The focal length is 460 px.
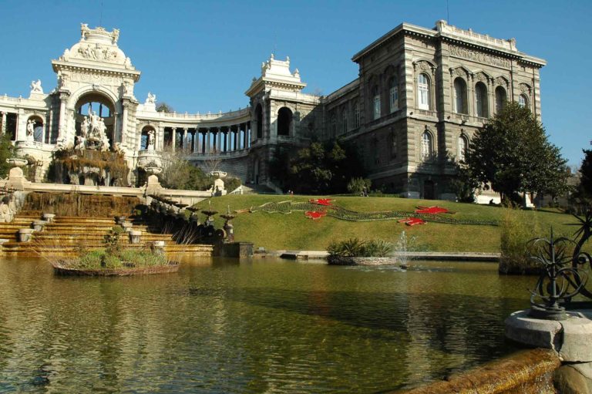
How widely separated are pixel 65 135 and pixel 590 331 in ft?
254

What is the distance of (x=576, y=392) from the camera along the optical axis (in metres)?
5.32

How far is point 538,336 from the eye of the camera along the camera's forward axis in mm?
5852

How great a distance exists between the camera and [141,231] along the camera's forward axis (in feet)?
93.1

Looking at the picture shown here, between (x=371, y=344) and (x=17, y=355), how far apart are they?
4.49 metres

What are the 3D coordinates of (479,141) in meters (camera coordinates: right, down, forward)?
(18.44, -5.57, 46.25)

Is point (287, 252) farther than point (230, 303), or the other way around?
point (287, 252)

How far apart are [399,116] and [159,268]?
42.8 meters

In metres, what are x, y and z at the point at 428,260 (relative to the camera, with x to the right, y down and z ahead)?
(7.09, 3.39, 24.75)

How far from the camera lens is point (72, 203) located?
34.0 meters

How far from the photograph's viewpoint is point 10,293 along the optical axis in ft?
33.6

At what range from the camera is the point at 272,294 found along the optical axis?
10.7 meters

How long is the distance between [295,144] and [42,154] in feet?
120

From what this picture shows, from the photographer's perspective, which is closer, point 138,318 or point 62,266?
point 138,318

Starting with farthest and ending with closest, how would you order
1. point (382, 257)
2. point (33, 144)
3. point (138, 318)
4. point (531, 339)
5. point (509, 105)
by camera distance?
point (33, 144)
point (509, 105)
point (382, 257)
point (138, 318)
point (531, 339)

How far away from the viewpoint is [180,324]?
24.3 ft

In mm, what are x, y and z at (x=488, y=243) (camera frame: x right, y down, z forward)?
(12328, 2965, 29562)

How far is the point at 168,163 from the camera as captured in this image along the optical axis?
212 feet

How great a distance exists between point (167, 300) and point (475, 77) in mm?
54583

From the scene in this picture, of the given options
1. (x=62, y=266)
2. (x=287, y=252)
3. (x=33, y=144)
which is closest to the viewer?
(x=62, y=266)

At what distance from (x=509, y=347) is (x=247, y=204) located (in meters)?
34.6

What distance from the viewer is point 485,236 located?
30781 mm

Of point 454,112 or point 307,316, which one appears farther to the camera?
point 454,112
